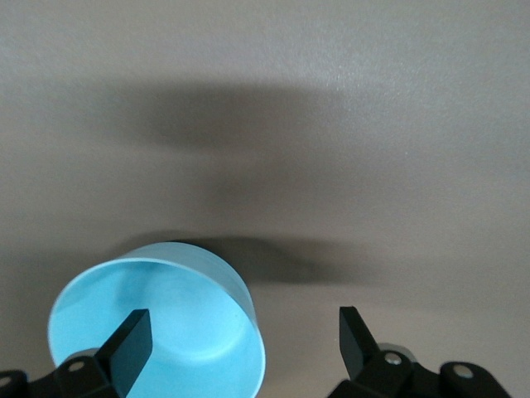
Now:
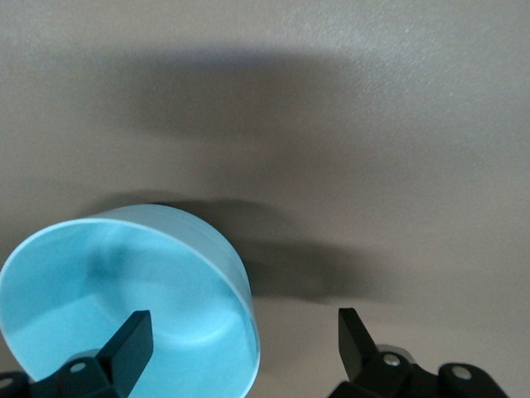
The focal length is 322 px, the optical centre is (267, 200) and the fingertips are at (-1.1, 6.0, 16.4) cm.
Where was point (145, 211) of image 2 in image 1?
[161, 248]
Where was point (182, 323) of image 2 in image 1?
[198, 341]
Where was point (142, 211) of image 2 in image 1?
[159, 248]
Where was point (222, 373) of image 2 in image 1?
[233, 383]
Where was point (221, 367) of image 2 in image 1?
[232, 378]
